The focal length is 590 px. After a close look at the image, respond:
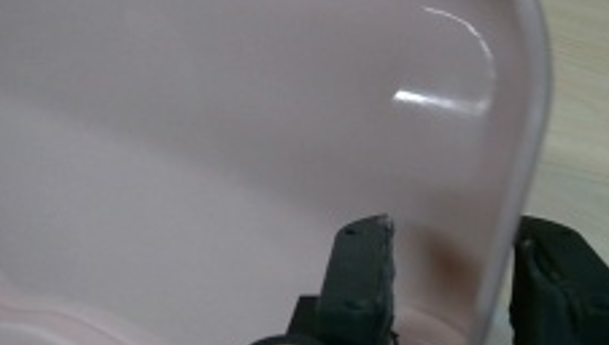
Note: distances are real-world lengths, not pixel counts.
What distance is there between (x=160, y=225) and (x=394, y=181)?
8.6 cm

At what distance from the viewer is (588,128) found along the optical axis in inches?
11.61

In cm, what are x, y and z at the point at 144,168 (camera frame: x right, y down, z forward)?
(-5.0, -0.1, 19.7)

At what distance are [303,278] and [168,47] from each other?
0.260 ft

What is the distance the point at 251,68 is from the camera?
0.171m

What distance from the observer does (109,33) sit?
19.5 centimetres

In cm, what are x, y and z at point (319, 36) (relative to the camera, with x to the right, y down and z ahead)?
(0.4, -3.5, 15.5)

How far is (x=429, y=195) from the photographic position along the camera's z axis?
13.7 cm

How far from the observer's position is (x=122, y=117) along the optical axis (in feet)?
0.653

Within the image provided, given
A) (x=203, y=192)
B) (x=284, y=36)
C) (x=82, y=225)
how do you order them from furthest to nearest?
(x=82, y=225), (x=203, y=192), (x=284, y=36)

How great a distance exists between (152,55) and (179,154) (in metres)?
0.030

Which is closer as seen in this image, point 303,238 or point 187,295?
point 303,238

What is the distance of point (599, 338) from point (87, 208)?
183mm

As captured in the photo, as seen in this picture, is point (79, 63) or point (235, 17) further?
point (79, 63)

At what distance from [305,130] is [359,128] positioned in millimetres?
19

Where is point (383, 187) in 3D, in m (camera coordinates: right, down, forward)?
(0.020, 0.004, 0.147)

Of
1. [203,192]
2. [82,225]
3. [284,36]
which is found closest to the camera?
[284,36]

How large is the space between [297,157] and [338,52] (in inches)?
1.23

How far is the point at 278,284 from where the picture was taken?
0.173 metres

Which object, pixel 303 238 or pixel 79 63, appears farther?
pixel 79 63

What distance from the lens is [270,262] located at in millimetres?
173

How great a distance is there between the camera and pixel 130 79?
7.67 inches

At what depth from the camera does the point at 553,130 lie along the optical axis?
301mm
